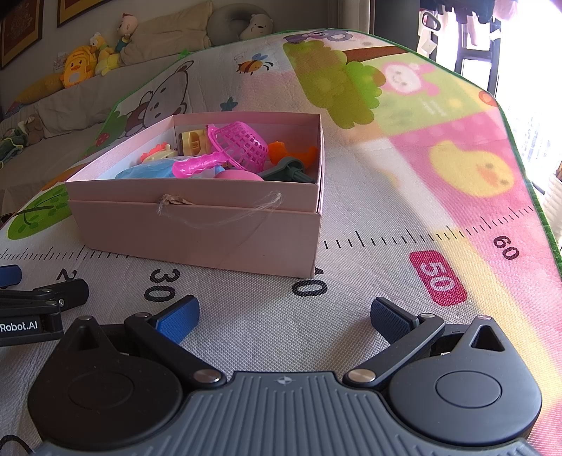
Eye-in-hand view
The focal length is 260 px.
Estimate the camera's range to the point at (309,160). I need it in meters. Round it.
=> around 0.27 m
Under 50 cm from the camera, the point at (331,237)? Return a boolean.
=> true
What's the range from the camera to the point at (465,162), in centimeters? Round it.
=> around 28 cm
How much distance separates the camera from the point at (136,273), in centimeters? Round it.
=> around 17 cm
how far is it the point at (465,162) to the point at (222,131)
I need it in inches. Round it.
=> around 12 in
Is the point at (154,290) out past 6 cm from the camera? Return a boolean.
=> true
